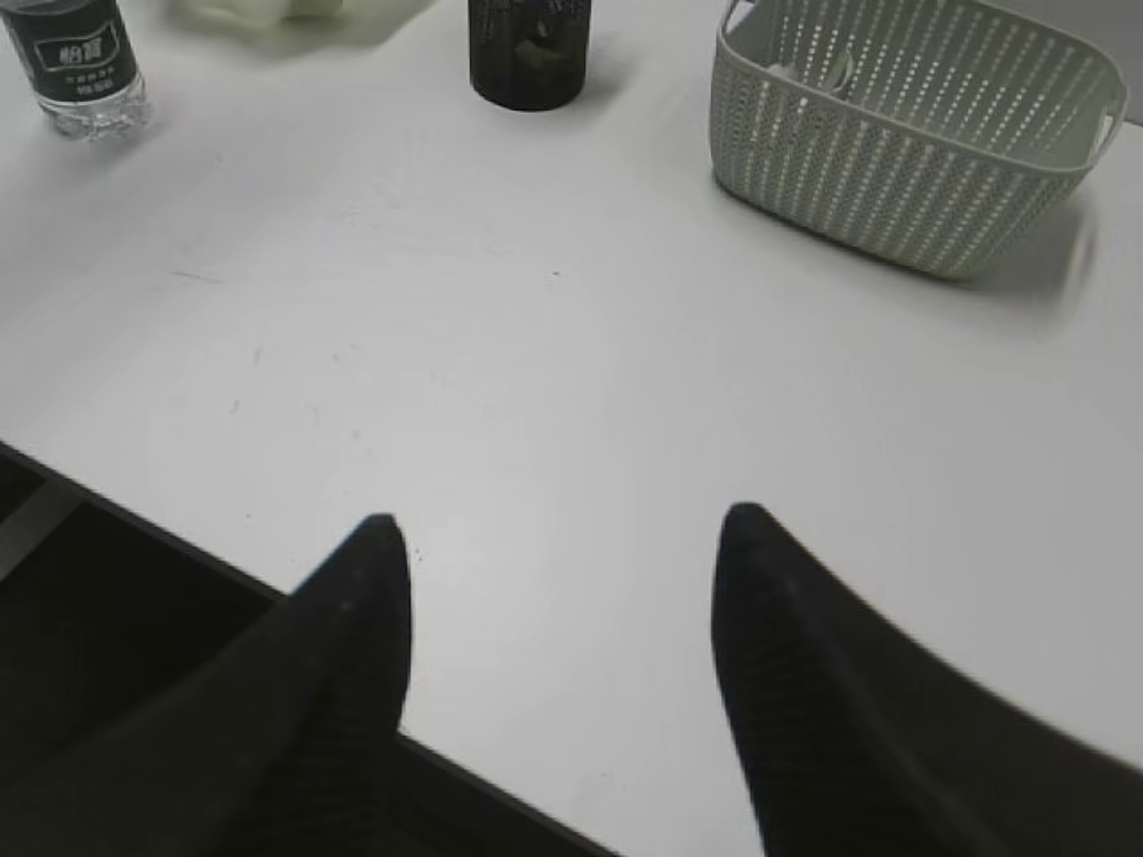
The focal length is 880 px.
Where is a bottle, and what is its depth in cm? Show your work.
Location: (77, 68)
Edge pixels: (27, 78), (130, 44)
Apparent size = √((130 − 27)² + (78 − 44)²) = 108 px
Physical size ≈ 5.7 cm
Distance = focal length × physical size ÷ apparent size = 880 × 5.7 ÷ 108 = 46.4 cm
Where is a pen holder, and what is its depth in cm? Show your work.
Location: (527, 43)
Edge pixels: (468, 56), (586, 56)
Apparent size = 586 − 468 = 118 px
Physical size ≈ 7.5 cm
Distance = focal length × physical size ÷ apparent size = 880 × 7.5 ÷ 118 = 55.9 cm
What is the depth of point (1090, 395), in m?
0.45
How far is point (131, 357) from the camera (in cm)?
42.2
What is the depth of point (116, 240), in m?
0.47
